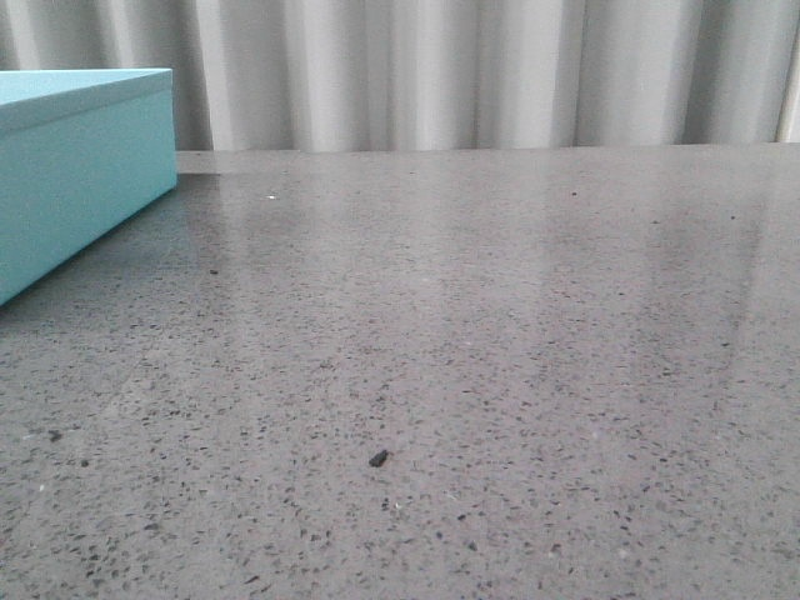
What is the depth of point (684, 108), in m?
0.789
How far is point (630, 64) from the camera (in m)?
0.714
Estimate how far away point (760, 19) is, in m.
0.674
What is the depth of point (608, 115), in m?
0.752
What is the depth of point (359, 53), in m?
0.720
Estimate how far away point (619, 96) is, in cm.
73.6
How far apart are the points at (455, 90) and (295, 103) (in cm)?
21.1
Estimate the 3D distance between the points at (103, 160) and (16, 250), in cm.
12.0
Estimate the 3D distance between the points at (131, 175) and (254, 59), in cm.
30.7
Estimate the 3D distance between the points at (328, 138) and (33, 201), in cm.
40.8
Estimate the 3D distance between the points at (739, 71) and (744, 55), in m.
0.018
